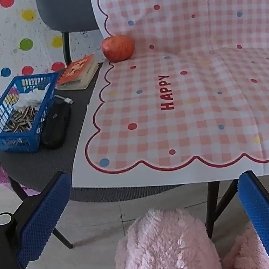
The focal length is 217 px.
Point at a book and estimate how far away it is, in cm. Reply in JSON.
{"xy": [78, 74], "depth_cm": 44.1}
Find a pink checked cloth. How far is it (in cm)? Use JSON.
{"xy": [214, 93], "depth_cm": 38.2}
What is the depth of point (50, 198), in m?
0.082
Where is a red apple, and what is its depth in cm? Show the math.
Location: (118, 48)
Edge pixels: (102, 52), (134, 43)
Apparent span = √((134 - 102)² + (52 - 43)²) = 33 px
Actual span ≈ 8.4 cm
Depth = focal length · actual span / apparent span = 217 · 8.4 / 33 = 55.2 cm
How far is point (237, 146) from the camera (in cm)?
30.3
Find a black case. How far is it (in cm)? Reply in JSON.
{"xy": [55, 126], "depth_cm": 33.3}
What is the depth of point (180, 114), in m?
0.351
